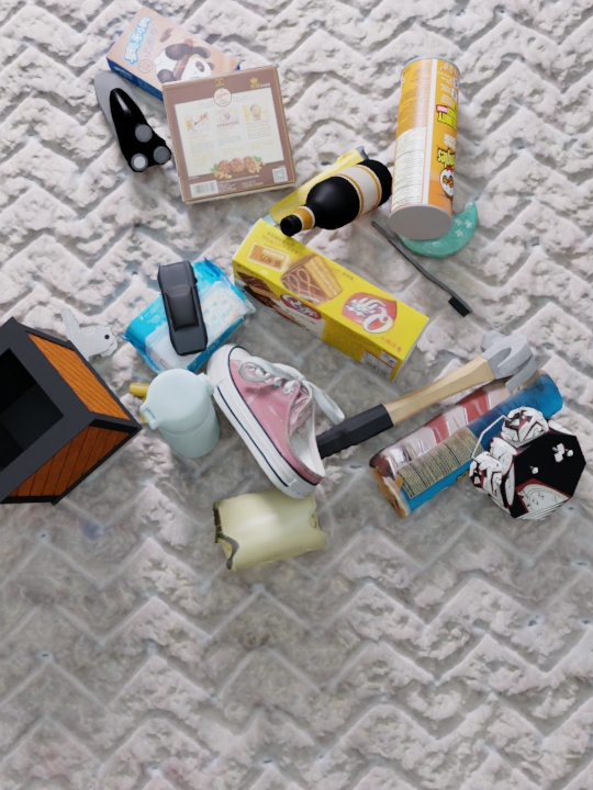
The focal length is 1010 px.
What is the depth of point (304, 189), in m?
1.248
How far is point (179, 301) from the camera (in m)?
1.135
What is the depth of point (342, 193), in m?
1.154
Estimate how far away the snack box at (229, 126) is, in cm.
123.7
